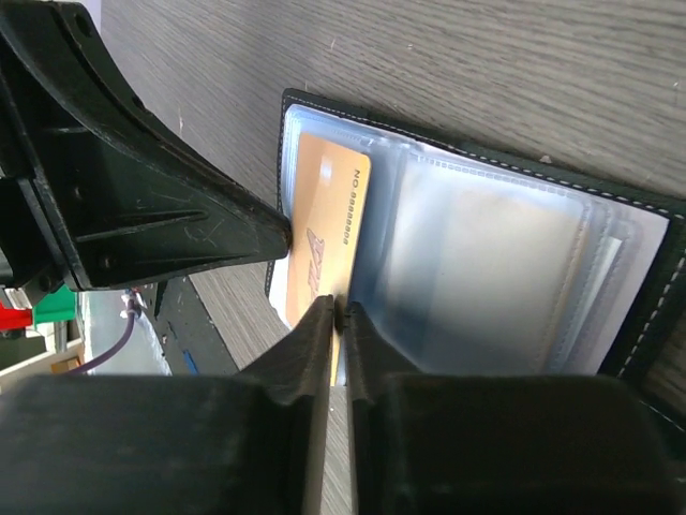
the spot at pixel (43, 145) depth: 5 in
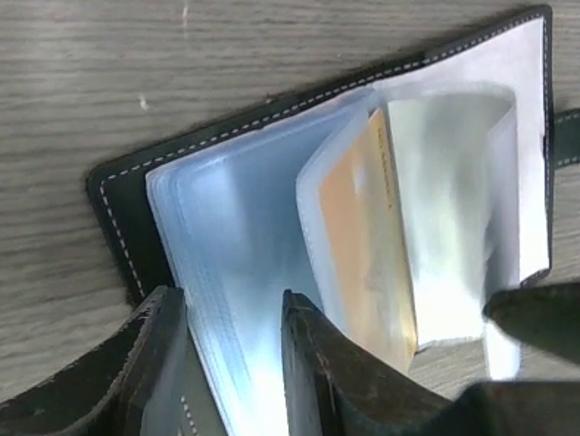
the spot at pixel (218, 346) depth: 6 in
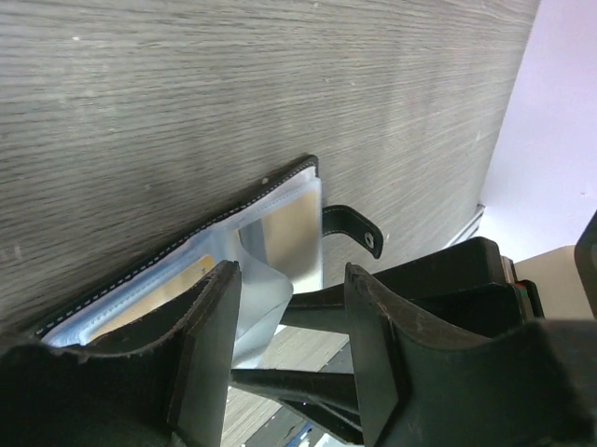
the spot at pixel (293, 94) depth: 7 in
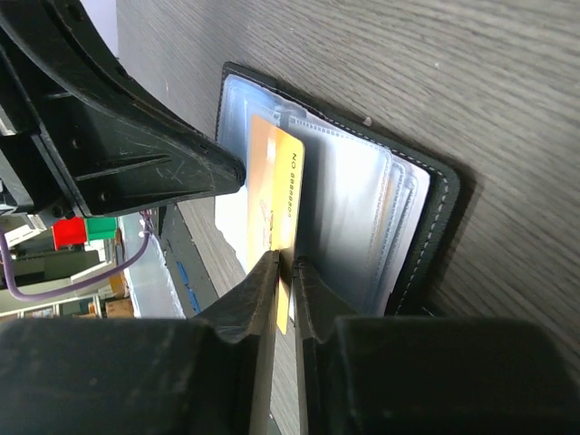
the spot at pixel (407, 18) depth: 4 in
